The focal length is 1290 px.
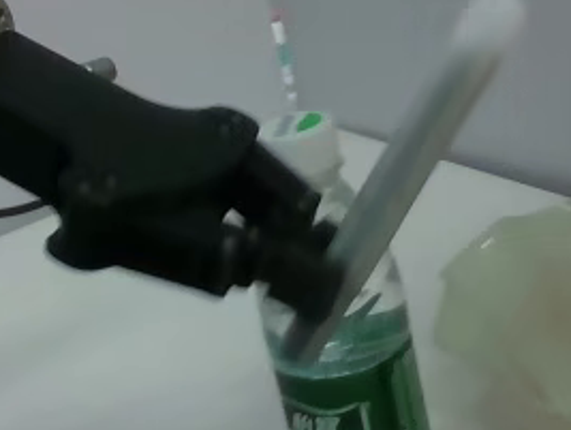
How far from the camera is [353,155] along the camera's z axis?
982mm

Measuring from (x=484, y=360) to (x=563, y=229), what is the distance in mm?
112

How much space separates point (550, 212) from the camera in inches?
26.81

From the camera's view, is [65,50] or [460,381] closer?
[460,381]

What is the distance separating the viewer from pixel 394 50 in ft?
3.097

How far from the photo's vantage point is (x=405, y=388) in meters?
0.527

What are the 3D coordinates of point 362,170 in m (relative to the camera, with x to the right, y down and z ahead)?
(0.056, -0.033, 0.945)

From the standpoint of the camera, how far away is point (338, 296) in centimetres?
41.4

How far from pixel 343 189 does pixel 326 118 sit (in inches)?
1.18

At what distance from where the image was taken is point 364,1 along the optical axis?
951 millimetres

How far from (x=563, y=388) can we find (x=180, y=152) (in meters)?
0.291

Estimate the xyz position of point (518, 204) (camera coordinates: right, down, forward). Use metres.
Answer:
(0.149, -0.007, 0.829)

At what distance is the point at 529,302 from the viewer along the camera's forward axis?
0.653m

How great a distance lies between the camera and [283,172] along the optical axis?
42.0 cm

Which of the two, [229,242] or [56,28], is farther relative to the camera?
[56,28]

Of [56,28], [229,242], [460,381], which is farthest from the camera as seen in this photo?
[56,28]

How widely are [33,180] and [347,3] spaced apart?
60.0 cm

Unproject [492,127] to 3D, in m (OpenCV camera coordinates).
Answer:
(0.141, -0.060, 0.882)

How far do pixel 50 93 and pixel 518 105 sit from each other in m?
0.499

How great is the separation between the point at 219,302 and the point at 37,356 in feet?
0.375

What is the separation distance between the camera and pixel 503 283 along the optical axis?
0.648m

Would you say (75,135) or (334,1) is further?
(334,1)

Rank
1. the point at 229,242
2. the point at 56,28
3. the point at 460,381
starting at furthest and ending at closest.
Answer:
the point at 56,28, the point at 460,381, the point at 229,242
